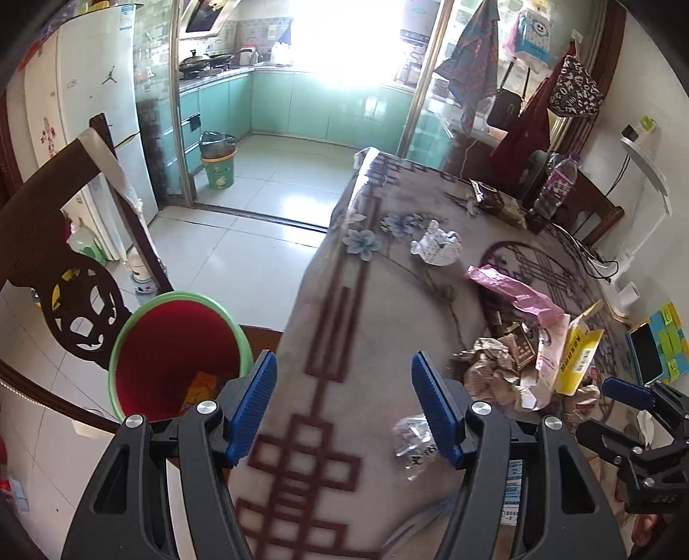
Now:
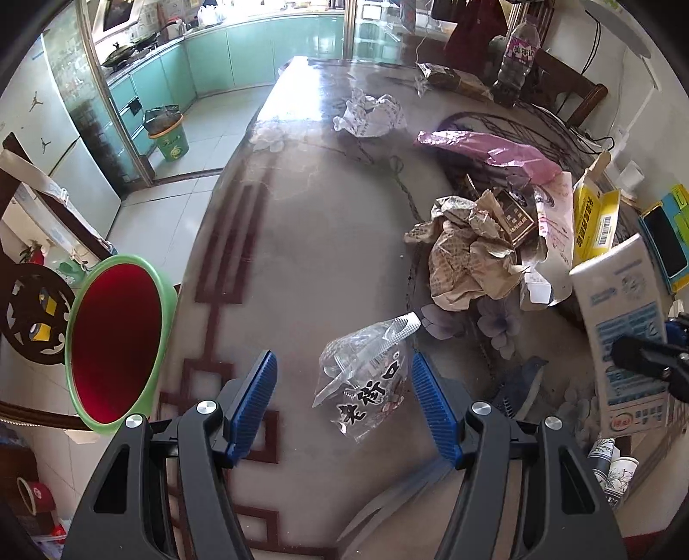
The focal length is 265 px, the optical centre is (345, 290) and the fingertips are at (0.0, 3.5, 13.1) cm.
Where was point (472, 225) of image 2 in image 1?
[498, 360]
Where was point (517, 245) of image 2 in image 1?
[520, 368]
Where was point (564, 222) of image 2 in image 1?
[554, 357]
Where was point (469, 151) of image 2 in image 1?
[503, 293]
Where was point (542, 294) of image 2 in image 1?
[530, 403]
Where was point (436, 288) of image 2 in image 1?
[466, 393]
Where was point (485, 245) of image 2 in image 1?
[503, 373]
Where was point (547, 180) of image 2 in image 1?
[551, 323]
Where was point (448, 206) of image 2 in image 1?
[487, 346]
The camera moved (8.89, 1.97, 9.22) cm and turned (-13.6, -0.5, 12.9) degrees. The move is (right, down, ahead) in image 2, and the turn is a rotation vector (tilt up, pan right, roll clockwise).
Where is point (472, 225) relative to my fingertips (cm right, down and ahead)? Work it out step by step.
Same point in image 1: (498, 360)
Lens distortion: too large to triangulate
Depth ≈ 15.0 cm
Right of the camera ≈ 8.0 cm
Down from the camera ≈ -4.0 cm
Offset = (right, down, depth) - fingertips = (8.0, -4.0, 15.0) - (0.0, 3.5, 13.1) = (8.0, -7.5, 1.9) cm
Between the fingers? no
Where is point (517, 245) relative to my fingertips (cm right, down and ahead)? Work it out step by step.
Same point in image 1: (520, 368)
Lens distortion: too large to triangulate
Depth ≈ 18.7 cm
Right of the camera ≈ 14.5 cm
Down from the camera ≈ -3.8 cm
Offset = (right, down, depth) - fingertips = (14.5, -3.8, 18.7) - (0.0, 3.5, 13.1) = (14.5, -7.3, 5.6) cm
Between the fingers? no
